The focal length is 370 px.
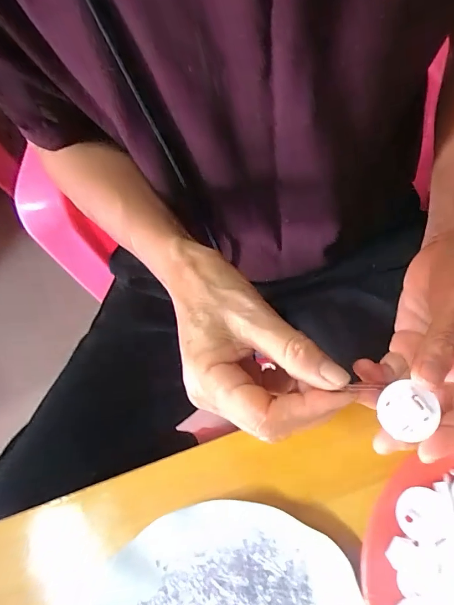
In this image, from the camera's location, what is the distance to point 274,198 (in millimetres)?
310

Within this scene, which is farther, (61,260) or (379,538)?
(61,260)

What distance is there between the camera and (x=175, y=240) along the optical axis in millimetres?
246

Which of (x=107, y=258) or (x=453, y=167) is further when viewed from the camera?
(x=107, y=258)

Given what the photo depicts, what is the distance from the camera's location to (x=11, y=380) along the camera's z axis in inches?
41.15

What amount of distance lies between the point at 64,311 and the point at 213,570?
4.020 ft

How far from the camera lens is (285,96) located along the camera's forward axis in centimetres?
24.0

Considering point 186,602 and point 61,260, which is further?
point 61,260

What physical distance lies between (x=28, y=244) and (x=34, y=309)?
0.22 m

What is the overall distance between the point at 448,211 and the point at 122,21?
0.708ft

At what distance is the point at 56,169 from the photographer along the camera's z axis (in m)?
0.36

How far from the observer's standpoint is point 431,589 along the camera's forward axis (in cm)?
19.1

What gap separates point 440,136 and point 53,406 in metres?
0.45

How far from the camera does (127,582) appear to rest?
0.762 feet

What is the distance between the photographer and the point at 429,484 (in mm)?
216

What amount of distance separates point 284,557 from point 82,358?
316mm

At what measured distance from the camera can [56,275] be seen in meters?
1.36

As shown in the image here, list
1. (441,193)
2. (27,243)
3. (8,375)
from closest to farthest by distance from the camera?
(441,193)
(8,375)
(27,243)

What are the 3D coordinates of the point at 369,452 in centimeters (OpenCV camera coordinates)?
(10.9, 11.5, 25.4)

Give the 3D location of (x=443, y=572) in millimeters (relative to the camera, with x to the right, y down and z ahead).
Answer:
(141, 176, 192)

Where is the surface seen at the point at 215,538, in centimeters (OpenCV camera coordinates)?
(-0.8, 16.5, 23.3)

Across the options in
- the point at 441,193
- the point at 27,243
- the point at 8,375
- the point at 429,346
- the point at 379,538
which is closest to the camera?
the point at 429,346

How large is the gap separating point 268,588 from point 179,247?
224 millimetres
